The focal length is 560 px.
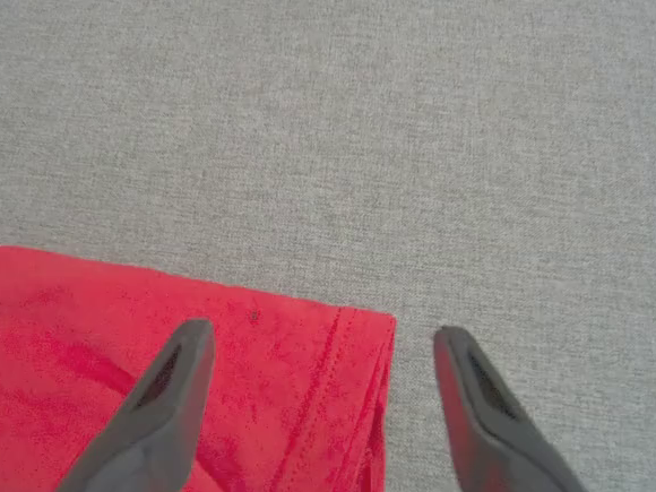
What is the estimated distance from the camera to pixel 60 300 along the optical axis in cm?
18.6

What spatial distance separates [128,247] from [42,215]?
0.039 m

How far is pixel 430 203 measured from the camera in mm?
218

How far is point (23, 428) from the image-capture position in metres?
0.174

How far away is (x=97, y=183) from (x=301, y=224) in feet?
0.275

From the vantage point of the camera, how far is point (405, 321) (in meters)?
0.198

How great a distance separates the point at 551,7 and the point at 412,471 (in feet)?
0.709

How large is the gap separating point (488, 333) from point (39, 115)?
0.664 feet

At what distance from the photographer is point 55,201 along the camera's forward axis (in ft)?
0.715

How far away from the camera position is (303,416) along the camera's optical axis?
0.557 feet

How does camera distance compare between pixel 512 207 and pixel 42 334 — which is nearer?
pixel 42 334

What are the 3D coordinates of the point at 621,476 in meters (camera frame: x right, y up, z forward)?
(0.095, -0.075, 0.179)

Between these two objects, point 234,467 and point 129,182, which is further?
point 129,182

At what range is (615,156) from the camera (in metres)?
0.229

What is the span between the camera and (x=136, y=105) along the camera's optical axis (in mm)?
238

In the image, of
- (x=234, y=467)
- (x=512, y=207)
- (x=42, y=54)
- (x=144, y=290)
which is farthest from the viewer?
(x=42, y=54)

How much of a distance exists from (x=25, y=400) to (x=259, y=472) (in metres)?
0.084

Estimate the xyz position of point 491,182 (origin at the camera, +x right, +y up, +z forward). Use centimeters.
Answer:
(6.3, 2.4, 22.3)

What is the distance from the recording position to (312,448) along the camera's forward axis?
0.166m

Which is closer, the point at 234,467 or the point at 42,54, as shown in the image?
the point at 234,467

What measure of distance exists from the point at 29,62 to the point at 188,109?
0.264 feet

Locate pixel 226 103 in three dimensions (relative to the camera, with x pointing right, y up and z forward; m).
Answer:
(-0.042, 0.060, 0.239)

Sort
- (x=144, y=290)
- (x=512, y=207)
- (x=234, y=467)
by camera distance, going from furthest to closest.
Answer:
(x=512, y=207) > (x=144, y=290) > (x=234, y=467)
